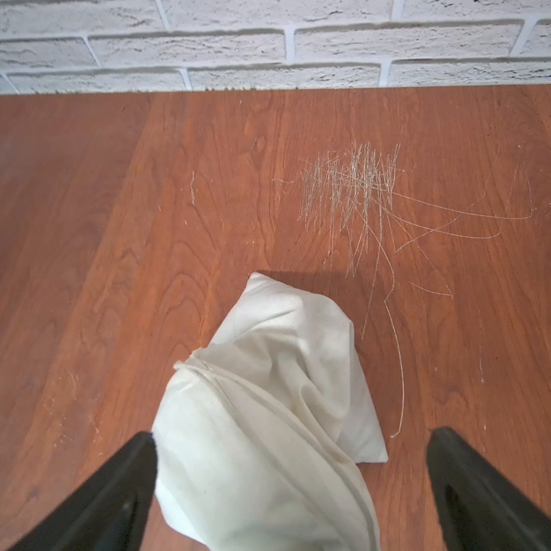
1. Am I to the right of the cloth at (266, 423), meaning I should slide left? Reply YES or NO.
YES
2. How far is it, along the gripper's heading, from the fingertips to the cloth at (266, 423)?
Something like 6.6 cm.
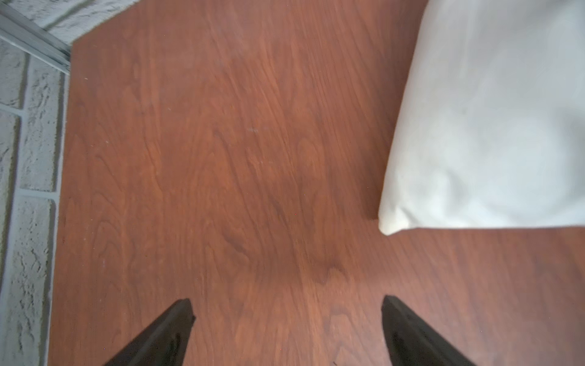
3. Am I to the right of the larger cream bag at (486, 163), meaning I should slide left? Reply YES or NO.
NO
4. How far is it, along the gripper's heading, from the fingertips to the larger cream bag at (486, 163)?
Something like 5.7 cm.
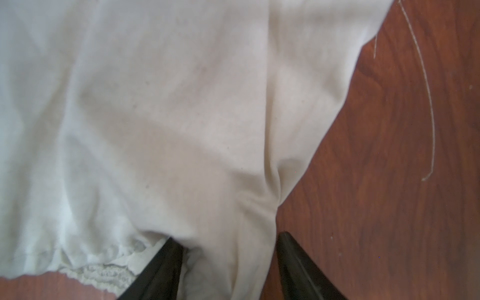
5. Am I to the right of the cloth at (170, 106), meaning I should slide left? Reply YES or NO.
YES
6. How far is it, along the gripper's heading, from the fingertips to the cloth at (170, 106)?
Something like 2.7 cm.
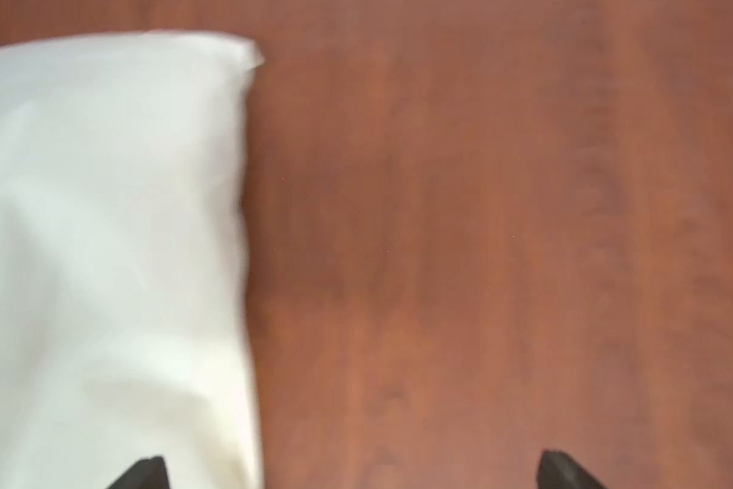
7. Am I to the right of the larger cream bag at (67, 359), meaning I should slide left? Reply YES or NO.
YES
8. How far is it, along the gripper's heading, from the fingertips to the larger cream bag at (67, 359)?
Something like 9.2 cm.
